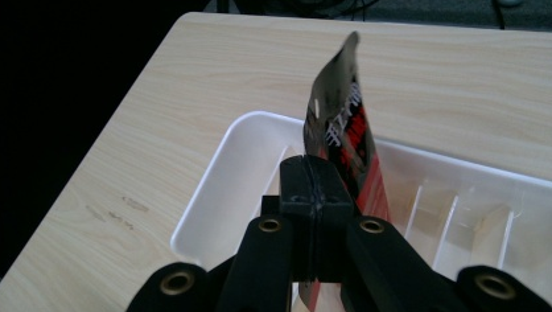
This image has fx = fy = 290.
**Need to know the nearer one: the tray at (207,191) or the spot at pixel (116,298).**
The nearer one is the tray at (207,191).

